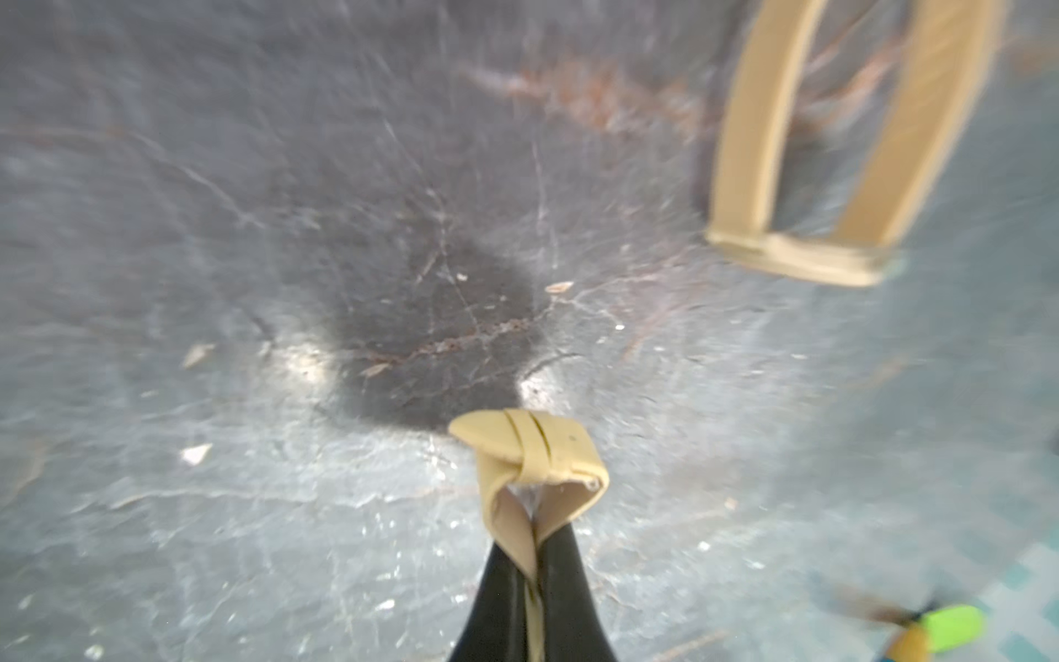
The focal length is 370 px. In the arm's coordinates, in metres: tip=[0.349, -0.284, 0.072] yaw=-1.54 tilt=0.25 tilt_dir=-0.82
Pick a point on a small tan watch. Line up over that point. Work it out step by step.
Small tan watch: at (752, 242)
Where the gripper would land: (514, 440)
Gap right in the picture ≈ 0.063 m
Gap up in the picture ≈ 0.066 m
Picture right, in the arm's axes = (cos(yaw), sin(yaw)) = (cos(-1.54), sin(-1.54)) = (0.031, -1.000)
Picture up, in the arm's axes = (-sin(yaw), cos(yaw)) = (1.000, 0.031)
Move = gap right × picture right + gap up × picture up = 0.063 × (0.031, -1.000) + 0.066 × (1.000, 0.031) = (0.068, -0.061) m
New position = tip + move = (0.349, -0.284) + (0.068, -0.061) = (0.417, -0.345) m
Length of the move = √(0.068² + (-0.061)²) = 0.091 m
Lined up to begin with (within 0.02 m)? 0.091 ≥ 0.02, so no
